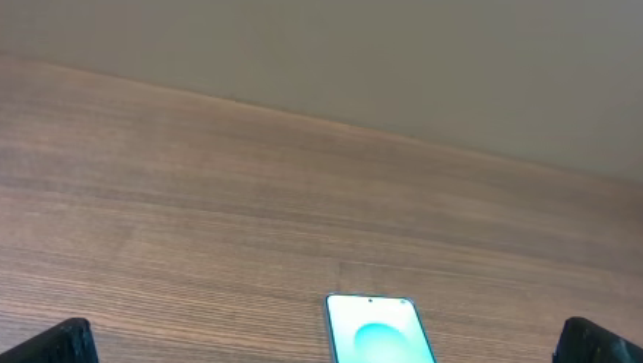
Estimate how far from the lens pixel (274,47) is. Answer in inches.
22.9
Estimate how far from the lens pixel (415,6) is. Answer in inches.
22.0
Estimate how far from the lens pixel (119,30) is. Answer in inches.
22.3
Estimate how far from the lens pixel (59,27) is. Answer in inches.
22.1
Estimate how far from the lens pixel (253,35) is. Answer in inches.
22.6
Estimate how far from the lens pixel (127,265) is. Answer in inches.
13.1
